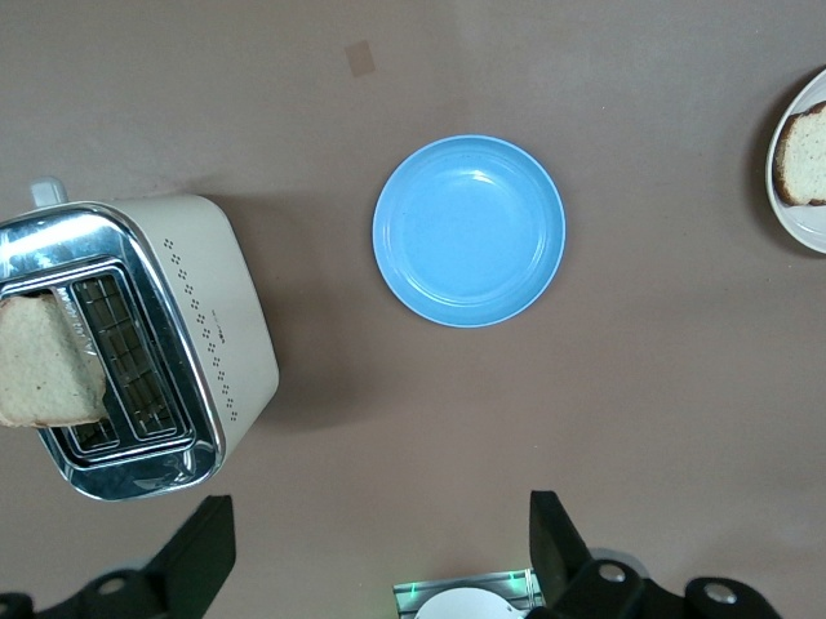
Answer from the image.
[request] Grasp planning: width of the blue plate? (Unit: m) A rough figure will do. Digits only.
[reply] 0.20
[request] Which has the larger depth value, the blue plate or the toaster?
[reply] blue plate
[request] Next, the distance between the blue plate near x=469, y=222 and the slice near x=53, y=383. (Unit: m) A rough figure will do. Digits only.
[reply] 0.40
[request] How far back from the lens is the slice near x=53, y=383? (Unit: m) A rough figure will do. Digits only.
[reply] 0.38
